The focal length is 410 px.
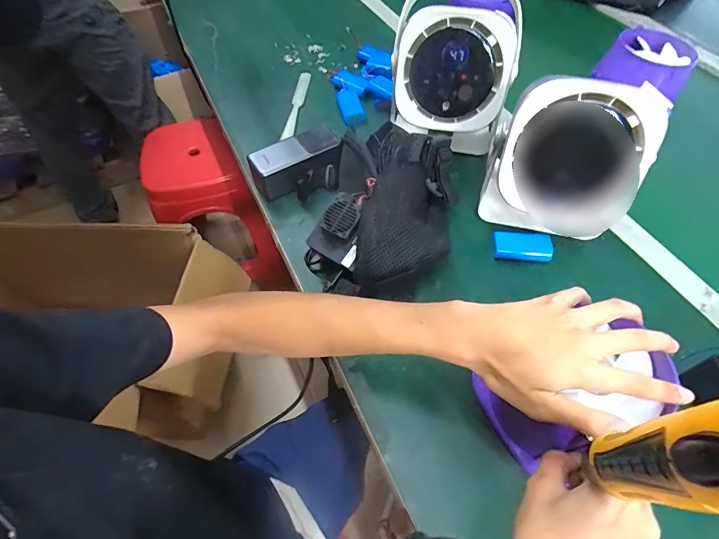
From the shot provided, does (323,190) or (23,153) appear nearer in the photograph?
(323,190)

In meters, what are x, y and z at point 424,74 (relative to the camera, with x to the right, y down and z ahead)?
(0.083, -0.250, 0.523)

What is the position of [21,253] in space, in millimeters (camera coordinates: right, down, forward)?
(-801, -38, 964)

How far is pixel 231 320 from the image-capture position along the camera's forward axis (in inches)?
14.26

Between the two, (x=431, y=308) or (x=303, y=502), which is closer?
(x=431, y=308)

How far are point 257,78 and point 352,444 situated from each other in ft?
2.111

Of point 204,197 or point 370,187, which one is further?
point 204,197

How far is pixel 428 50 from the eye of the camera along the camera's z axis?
1.670 ft

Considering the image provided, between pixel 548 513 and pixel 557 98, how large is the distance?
1.185 ft

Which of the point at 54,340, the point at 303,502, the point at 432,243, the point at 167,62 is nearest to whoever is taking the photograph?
the point at 54,340

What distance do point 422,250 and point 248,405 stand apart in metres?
0.887

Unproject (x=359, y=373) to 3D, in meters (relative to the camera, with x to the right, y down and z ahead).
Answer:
(0.000, 0.111, 0.435)

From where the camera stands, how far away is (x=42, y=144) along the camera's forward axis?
3.965ft

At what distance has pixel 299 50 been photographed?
0.783 m

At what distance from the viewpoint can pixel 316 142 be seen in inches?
21.52

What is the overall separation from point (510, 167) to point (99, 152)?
1.369 meters

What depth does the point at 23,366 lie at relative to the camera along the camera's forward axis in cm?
24.3

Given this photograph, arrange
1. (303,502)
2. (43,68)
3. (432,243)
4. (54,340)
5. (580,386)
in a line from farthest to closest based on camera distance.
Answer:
(43,68), (303,502), (432,243), (580,386), (54,340)

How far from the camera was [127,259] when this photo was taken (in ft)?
3.304

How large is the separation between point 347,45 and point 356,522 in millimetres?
1042

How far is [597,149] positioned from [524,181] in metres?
0.076

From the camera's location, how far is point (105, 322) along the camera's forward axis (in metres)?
0.296

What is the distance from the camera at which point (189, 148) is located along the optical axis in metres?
1.016
